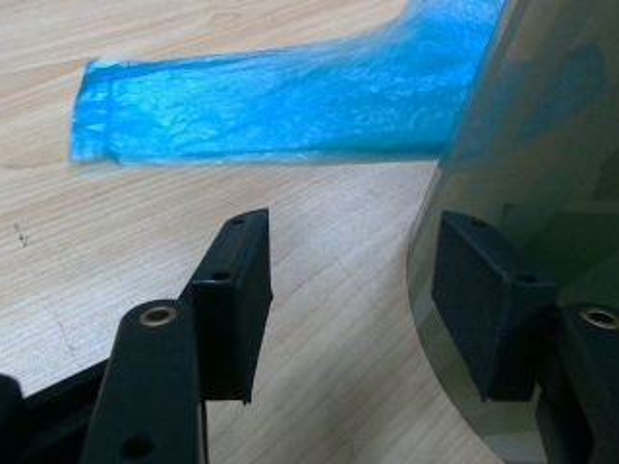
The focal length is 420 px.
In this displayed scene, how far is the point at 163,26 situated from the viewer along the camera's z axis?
0.23 metres

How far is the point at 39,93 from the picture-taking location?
0.20m

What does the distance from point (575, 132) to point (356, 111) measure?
5.13 inches

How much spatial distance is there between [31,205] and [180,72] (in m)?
0.10

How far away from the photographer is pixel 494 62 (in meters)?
0.11

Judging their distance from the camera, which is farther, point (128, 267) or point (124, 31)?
point (124, 31)

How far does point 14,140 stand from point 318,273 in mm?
145

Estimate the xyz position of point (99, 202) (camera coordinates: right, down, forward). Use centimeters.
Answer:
(-8.6, -1.2, 17.3)

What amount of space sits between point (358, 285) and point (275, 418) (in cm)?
5.8

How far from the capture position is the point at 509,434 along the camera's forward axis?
11.3 cm

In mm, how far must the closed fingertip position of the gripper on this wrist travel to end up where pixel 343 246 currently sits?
61

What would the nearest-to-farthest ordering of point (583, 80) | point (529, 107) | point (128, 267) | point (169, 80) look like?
1. point (583, 80)
2. point (529, 107)
3. point (128, 267)
4. point (169, 80)

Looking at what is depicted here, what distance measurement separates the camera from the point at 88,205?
6.76 inches

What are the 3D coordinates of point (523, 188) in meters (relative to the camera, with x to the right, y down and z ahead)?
(0.046, -0.009, 0.090)

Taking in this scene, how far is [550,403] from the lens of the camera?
0.07m

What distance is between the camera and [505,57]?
10.2 cm

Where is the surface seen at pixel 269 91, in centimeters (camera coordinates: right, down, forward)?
(-2.0, -7.1, 21.3)

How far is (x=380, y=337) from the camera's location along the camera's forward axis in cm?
15.6

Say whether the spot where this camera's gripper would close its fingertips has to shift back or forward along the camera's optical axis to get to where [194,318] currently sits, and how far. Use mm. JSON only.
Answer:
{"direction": "back", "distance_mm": 40}

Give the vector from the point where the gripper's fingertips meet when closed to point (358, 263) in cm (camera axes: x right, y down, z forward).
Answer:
(0.9, 0.5, 5.7)

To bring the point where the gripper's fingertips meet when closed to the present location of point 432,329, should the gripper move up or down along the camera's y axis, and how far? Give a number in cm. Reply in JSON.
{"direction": "down", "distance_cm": 2.7}

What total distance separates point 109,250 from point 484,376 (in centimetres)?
14.0

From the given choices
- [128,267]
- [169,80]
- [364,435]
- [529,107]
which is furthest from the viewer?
[169,80]

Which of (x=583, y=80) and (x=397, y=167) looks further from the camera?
(x=397, y=167)

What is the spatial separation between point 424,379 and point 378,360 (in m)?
0.02

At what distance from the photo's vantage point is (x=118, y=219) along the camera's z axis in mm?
170

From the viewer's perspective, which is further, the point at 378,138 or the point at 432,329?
the point at 378,138
